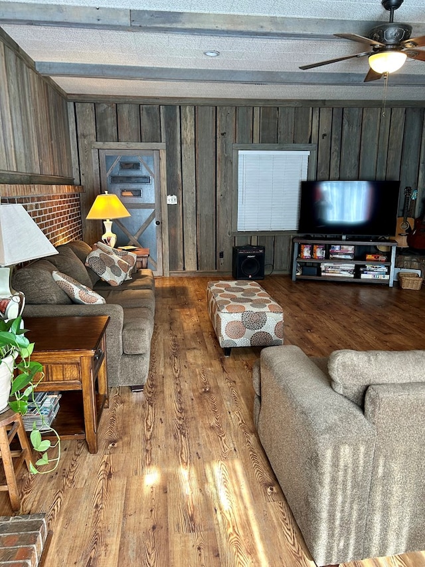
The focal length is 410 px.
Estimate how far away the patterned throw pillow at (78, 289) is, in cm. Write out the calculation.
Edge pixels: (52, 273), (105, 303)
Actual size ≈ 43.4 cm
Size in pixels = √((105 − 52)² + (303 − 273)²) = 61 px
Depth = focal length × actual size ÷ size in pixels = 410 × 43.4 ÷ 61 = 291.7 cm
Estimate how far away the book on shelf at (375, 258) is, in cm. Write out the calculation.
Edge pixels: (365, 257), (386, 258)
Actual size ≈ 32.4 cm
Size in pixels = √((386 − 365)² + (258 − 257)²) = 21 px
Depth = focal length × actual size ÷ size in pixels = 410 × 32.4 ÷ 21 = 632.6 cm
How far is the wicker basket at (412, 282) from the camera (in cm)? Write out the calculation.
Edge pixels: (398, 280), (423, 280)
Actual size ≈ 35.0 cm
Size in pixels = 423 − 398 = 25 px
Depth = focal length × actual size ÷ size in pixels = 410 × 35.0 ÷ 25 = 574.0 cm
